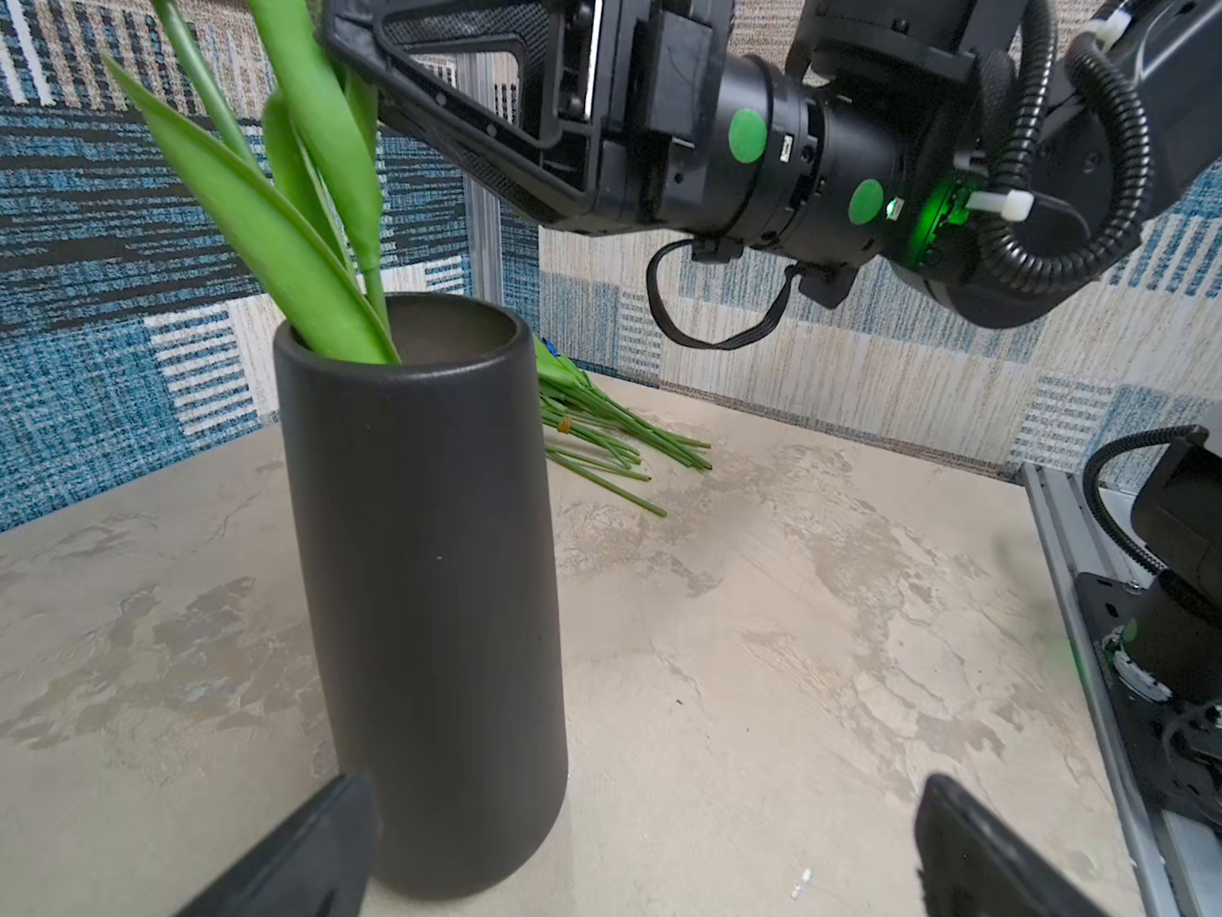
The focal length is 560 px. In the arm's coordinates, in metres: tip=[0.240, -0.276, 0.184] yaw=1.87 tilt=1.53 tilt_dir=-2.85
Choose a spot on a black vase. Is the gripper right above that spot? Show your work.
Black vase: at (418, 488)
Where the gripper would land: below the image
Error right in the image ≈ -0.057 m
Error up in the image ≈ 0.073 m
Image right, in the arm's axes = (cos(yaw), sin(yaw)) = (cos(1.87), sin(1.87)) = (-0.295, 0.956)
Image up, in the arm's axes = (-sin(yaw), cos(yaw)) = (-0.956, -0.295)
Move = error right × image right + error up × image up = -0.057 × (-0.295, 0.956) + 0.073 × (-0.956, -0.295) = (-0.053, -0.076) m
New position = tip + move = (0.240, -0.276) + (-0.053, -0.076) = (0.187, -0.352) m
Length of the move = √((-0.053)² + (-0.076)²) = 0.093 m
Lined up (within 0.02 m)? 0.093 ≥ 0.02, so no
